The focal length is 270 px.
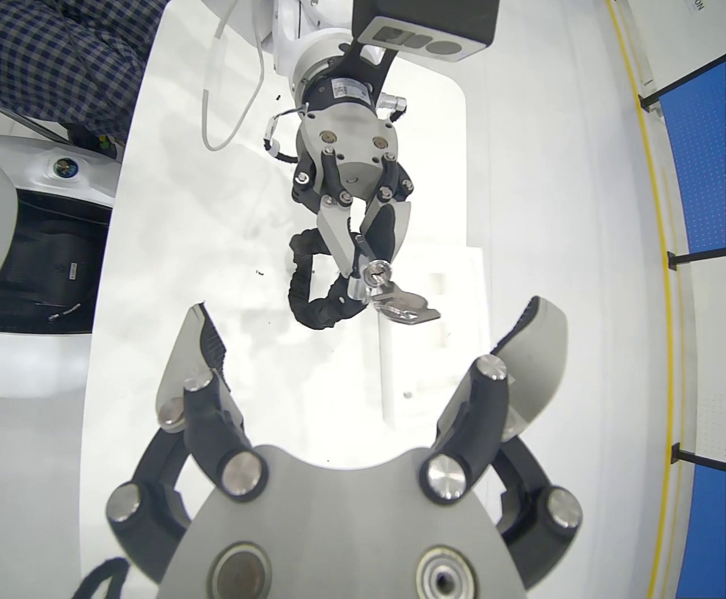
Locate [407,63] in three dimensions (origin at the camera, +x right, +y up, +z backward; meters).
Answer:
(0.122, 0.483, -0.560)

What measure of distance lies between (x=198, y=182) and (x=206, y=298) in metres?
0.177

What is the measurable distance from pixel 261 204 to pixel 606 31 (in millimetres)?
3871

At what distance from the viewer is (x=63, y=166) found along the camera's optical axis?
0.543 m

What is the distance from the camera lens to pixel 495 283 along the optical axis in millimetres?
1347

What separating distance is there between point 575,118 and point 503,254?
4.395ft

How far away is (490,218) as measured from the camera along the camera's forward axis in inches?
54.73

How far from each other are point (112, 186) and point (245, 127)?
0.401 meters

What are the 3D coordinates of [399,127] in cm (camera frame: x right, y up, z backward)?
(9.6, 32.0, -53.0)

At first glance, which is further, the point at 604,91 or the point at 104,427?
the point at 604,91

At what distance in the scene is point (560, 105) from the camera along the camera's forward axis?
171.5cm

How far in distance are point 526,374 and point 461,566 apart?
0.048 meters

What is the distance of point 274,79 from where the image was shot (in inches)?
18.11

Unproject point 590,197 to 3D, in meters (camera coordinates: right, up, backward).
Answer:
(1.611, 0.603, -1.691)

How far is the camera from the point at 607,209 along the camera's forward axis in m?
1.742

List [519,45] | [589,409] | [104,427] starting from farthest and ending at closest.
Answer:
[519,45], [589,409], [104,427]

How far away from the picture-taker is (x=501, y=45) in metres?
1.607

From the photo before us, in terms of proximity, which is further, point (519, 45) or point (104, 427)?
point (519, 45)

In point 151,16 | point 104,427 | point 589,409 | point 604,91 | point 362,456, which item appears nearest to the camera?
point 104,427

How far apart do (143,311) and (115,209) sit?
0.150 m

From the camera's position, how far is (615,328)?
1.631 m

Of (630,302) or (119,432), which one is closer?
(119,432)

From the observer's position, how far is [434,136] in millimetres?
557
